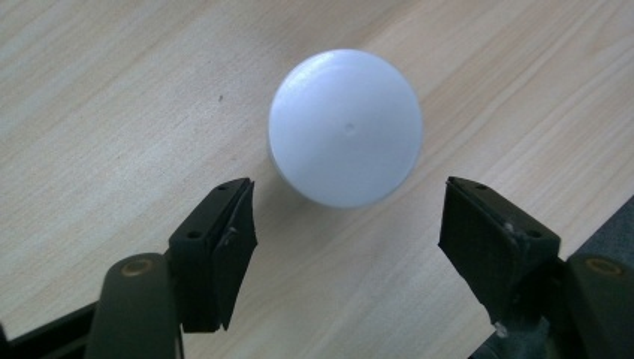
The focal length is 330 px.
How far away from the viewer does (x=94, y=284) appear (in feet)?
0.41

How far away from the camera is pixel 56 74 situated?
0.12 m

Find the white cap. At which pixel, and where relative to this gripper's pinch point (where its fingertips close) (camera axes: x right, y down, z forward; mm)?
[344, 127], offset (-3, -20, -32)

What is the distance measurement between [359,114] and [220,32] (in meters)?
0.08

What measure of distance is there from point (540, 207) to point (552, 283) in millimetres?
109

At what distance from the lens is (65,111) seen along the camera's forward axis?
0.12 meters

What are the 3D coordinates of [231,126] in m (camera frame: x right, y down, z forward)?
(-0.034, -0.021, 0.130)

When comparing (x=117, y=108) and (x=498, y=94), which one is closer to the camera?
(x=117, y=108)

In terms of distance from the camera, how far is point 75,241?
12.2 cm

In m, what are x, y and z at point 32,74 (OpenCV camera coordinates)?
(-0.103, -0.038, 0.116)

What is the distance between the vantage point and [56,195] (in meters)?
0.12

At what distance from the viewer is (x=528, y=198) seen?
0.16 meters

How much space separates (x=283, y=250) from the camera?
13.7cm

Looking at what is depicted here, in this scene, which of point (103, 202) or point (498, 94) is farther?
point (498, 94)

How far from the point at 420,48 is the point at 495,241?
0.10 meters

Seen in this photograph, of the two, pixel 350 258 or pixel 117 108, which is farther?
pixel 350 258

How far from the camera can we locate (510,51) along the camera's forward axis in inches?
5.86

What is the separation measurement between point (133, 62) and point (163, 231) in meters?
0.07
